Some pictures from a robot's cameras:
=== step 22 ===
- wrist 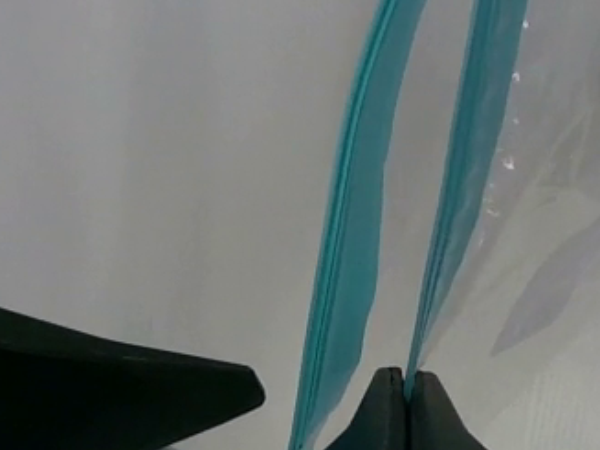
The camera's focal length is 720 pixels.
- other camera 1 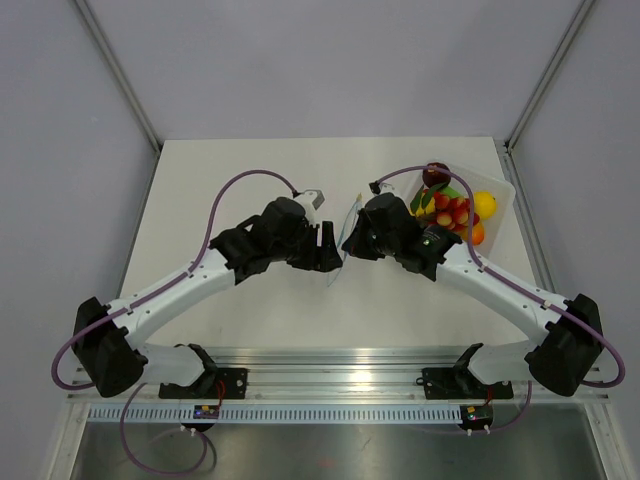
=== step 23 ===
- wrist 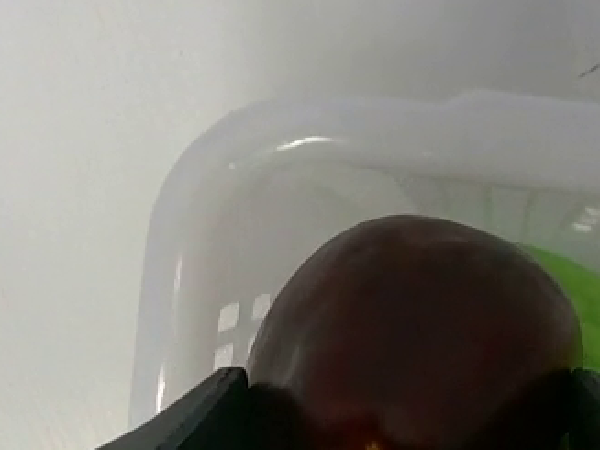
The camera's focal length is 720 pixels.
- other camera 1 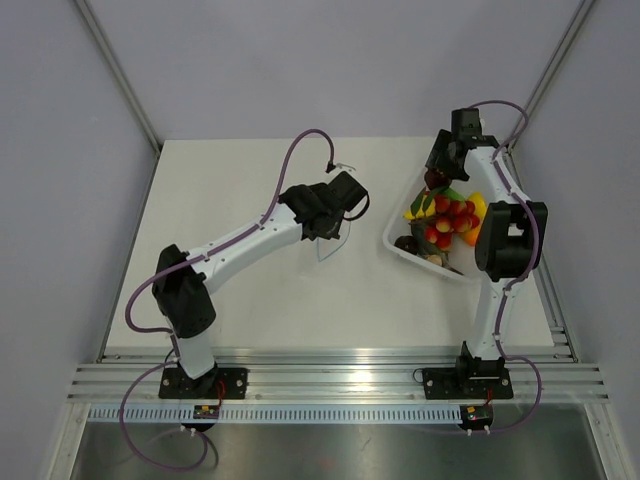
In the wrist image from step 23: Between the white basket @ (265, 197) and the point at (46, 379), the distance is 18.0cm.
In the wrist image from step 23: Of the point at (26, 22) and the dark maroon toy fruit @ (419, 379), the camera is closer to the dark maroon toy fruit @ (419, 379).
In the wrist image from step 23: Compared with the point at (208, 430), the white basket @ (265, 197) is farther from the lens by 4.2cm.
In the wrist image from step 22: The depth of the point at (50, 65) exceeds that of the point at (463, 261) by 19.6cm.
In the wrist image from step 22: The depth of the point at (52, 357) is 17.2cm.
